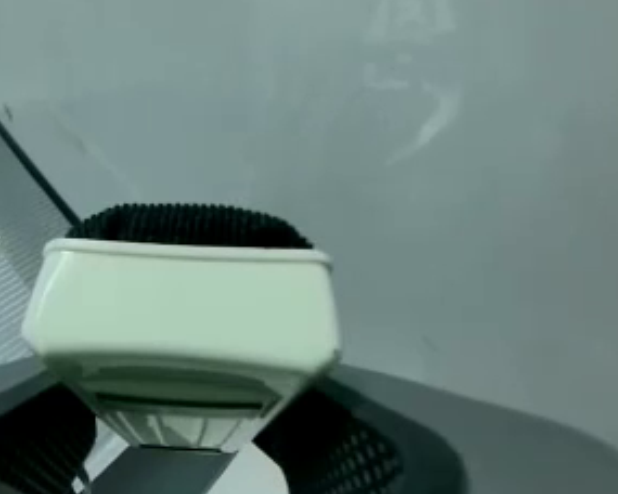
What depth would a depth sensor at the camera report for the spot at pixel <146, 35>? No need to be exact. approximately 17 cm
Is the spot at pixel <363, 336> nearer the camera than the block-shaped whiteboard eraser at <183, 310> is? no
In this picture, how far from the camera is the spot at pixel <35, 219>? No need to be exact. approximately 85 cm
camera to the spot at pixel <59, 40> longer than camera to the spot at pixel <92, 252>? yes
